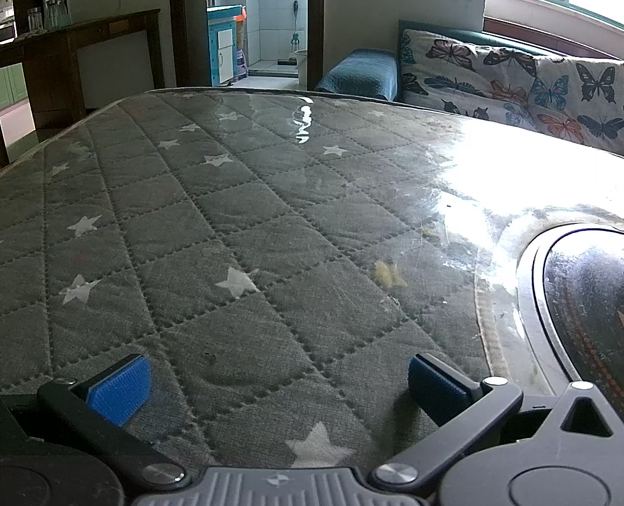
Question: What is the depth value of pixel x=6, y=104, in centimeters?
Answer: 293.0

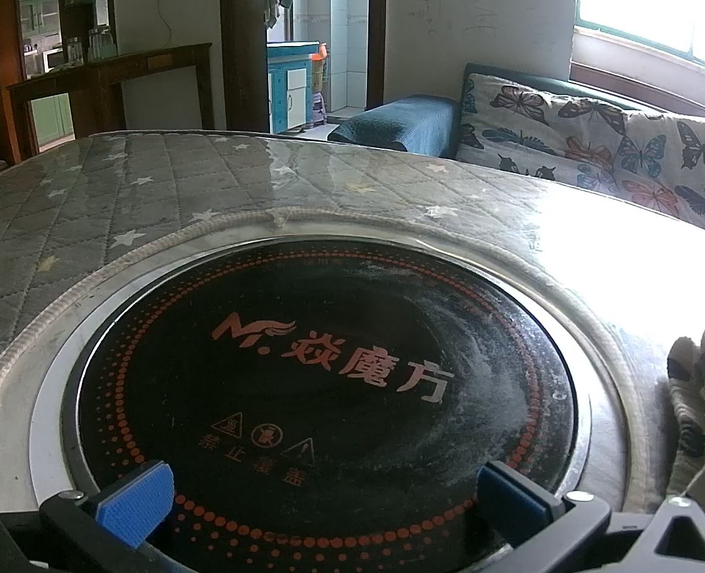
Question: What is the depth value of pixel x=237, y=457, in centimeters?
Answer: 16.1

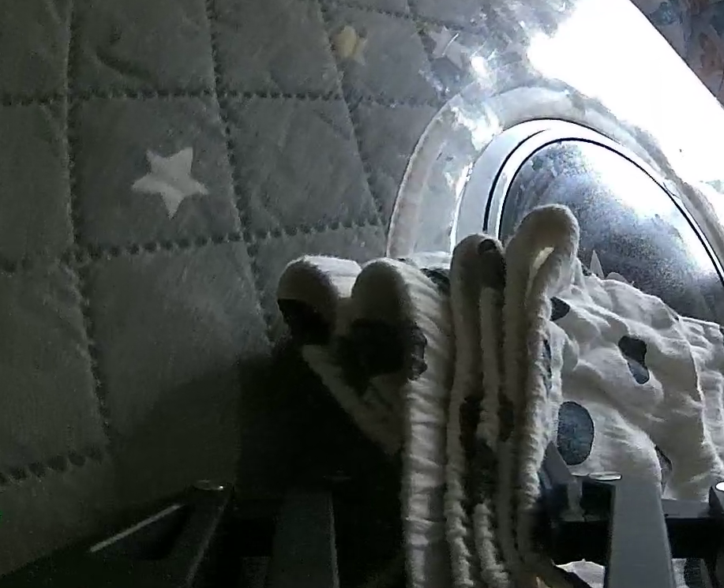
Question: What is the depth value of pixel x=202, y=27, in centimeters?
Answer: 19.5

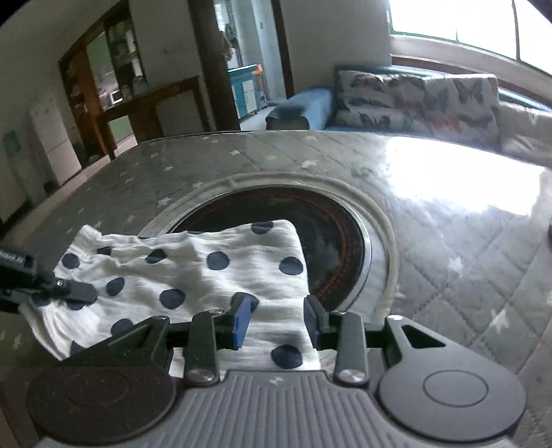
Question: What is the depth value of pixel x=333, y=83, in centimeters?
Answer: 163.6

